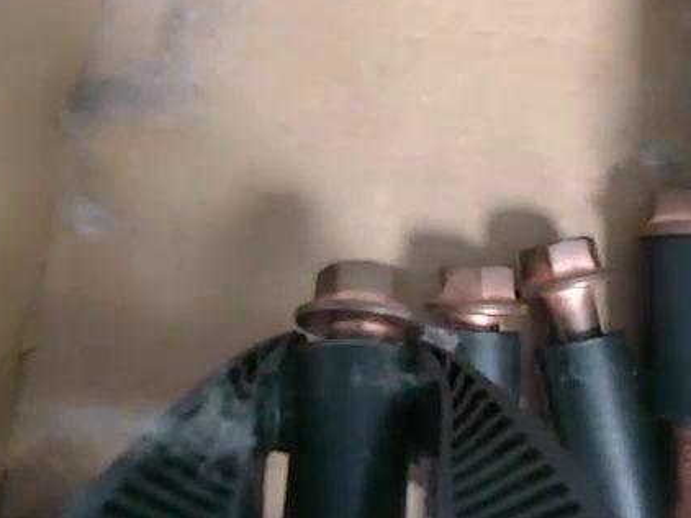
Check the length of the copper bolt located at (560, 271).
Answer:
1.9 centimeters.
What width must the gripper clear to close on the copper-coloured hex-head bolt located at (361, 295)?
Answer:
1.4 centimeters.
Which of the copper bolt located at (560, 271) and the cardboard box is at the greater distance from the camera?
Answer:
The cardboard box.
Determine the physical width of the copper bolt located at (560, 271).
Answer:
1.3 centimeters.
